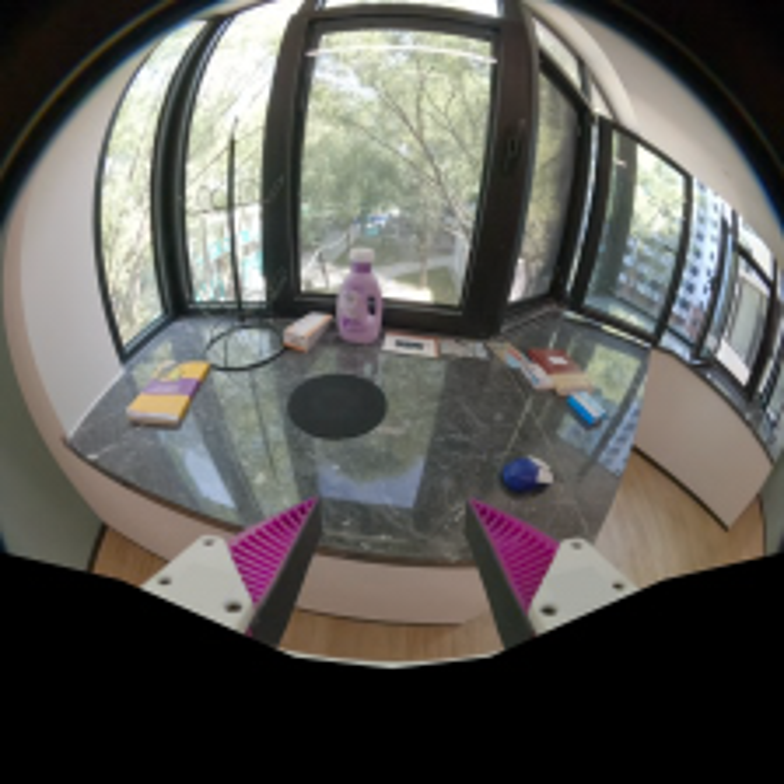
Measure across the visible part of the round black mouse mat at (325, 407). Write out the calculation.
Actual size ~ 21.6 cm
Opposite edges: (288, 407), (386, 407)
Apparent size = 386 - 288 = 98 px
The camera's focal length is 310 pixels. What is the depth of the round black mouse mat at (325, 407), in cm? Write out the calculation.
Distance = focal length * actual size / apparent size = 310 * 21.6 / 98 = 68.3 cm
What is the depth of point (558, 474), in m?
0.55
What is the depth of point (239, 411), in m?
0.61
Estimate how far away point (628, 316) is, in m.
1.26
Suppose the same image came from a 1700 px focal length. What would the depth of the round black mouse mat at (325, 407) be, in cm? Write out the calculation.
Distance = focal length * actual size / apparent size = 1700 * 21.6 / 98 = 374.7 cm
